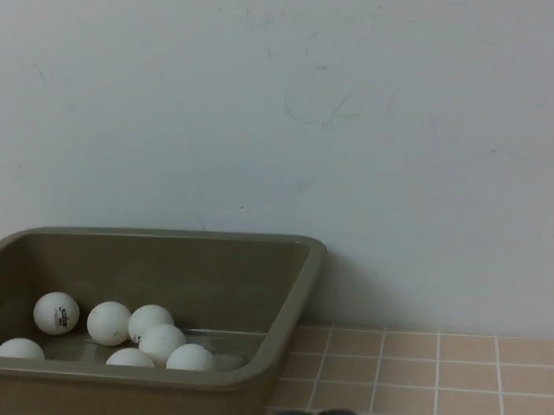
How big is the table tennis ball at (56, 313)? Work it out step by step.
True size ~ 3.9 cm
Edges: (33, 313), (78, 313)
Apparent size = 78 - 33 = 45 px
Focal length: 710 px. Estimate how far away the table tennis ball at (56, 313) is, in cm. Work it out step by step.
Depth = focal length * true size / apparent size = 710 * 3.9 / 45 = 61.5 cm
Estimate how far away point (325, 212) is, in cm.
61.7
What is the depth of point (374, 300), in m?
0.643
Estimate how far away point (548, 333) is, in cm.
61.6
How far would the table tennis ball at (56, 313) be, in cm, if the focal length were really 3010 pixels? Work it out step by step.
Depth = focal length * true size / apparent size = 3010 * 3.9 / 45 = 260.9 cm
